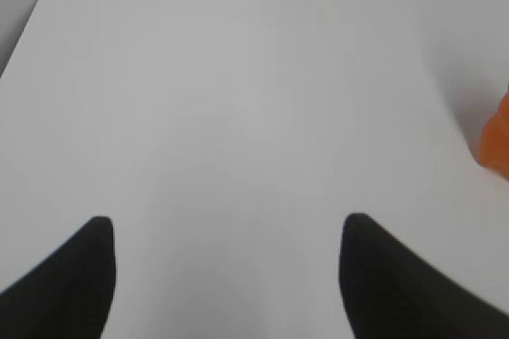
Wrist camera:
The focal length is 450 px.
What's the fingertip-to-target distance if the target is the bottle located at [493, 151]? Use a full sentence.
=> The gap between the jaw tips and the bottle located at [493, 151] is about 0.373 m.
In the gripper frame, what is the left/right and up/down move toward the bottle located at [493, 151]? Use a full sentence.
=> The alignment correction needed for the bottle located at [493, 151] in gripper coordinates is 0.241 m right and 0.098 m down.
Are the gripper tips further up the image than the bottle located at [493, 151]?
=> No.
